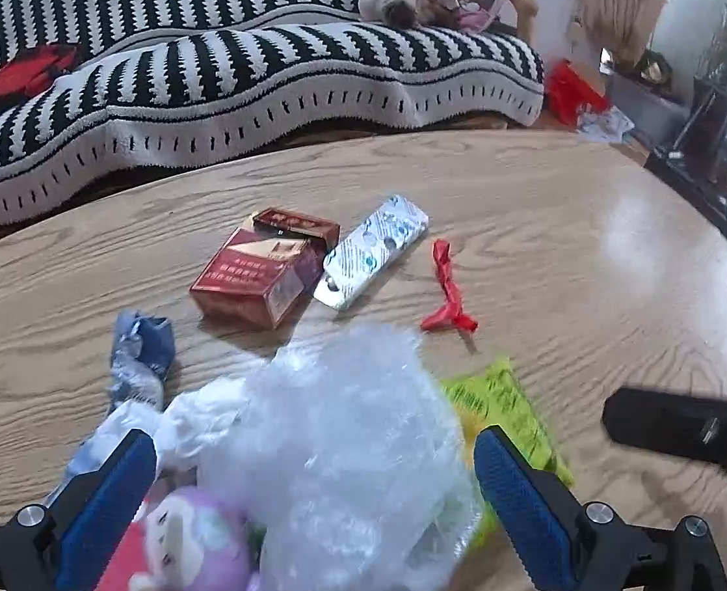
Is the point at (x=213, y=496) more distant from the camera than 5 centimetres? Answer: Yep.
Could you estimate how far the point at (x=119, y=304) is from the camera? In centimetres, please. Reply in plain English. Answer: Looking through the camera, the point at (x=119, y=304) is about 23.9 centimetres away.
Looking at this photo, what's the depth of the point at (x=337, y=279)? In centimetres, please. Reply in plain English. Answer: The z-distance from the camera to the point at (x=337, y=279) is 23.4 centimetres.
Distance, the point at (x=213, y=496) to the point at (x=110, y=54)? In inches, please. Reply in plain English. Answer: The distance of the point at (x=213, y=496) from the point at (x=110, y=54) is about 47.0 inches.
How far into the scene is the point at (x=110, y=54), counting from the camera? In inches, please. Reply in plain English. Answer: Measured from the camera, the point at (x=110, y=54) is 31.4 inches away.
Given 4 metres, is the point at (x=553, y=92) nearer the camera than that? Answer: Yep.
